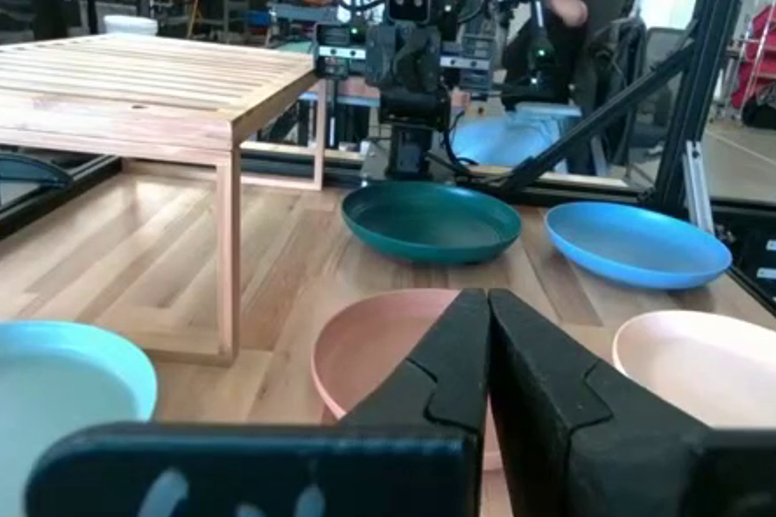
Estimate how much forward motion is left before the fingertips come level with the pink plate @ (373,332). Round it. 0.28 meters or so.
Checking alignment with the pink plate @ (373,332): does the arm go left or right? The answer is left.
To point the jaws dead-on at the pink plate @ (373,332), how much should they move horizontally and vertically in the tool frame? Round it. It's 0.06 meters left and 0.18 meters down in the gripper's frame.
